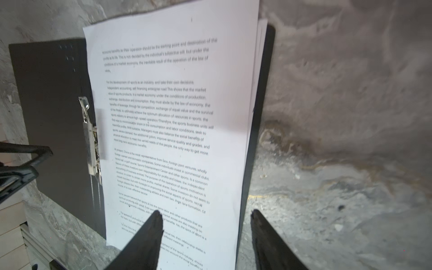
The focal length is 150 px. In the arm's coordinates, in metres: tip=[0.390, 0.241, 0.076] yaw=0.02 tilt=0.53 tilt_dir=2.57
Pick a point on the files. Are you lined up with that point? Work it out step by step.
Files: at (168, 116)
Spot straight below the gripper: (230, 176)
Error right in the image ≈ -0.070 m
Error up in the image ≈ 0.052 m
Image right, in the arm's axes = (cos(yaw), sin(yaw)) = (cos(0.02), sin(0.02)) = (1.000, 0.020)
Image up, in the arm's axes = (-sin(yaw), cos(yaw)) = (-0.020, 1.000)
Move = error right × image right + error up × image up = -0.070 × (1.000, 0.020) + 0.052 × (-0.020, 1.000) = (-0.071, 0.051) m
New position = tip + move = (0.390, 0.241) + (-0.071, 0.051) = (0.319, 0.292) m
Distance to move = √((-0.071)² + 0.051²) = 0.087 m
Lined up (within 0.02 m)? 0.087 ≥ 0.02, so no
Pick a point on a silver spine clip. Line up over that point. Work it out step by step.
Silver spine clip: at (90, 144)
Spot straight below the gripper: (230, 176)
Error right in the image ≈ -0.219 m
Error up in the image ≈ 0.007 m
Image right, in the arm's axes = (cos(yaw), sin(yaw)) = (cos(0.02), sin(0.02)) = (1.000, 0.020)
Image up, in the arm's axes = (-sin(yaw), cos(yaw)) = (-0.020, 1.000)
Move = error right × image right + error up × image up = -0.219 × (1.000, 0.020) + 0.007 × (-0.020, 1.000) = (-0.219, 0.003) m
New position = tip + move = (0.390, 0.241) + (-0.219, 0.003) = (0.171, 0.244) m
Distance to move = √((-0.219)² + 0.003²) = 0.219 m
Lined up already (within 0.02 m)? 0.219 ≥ 0.02, so no
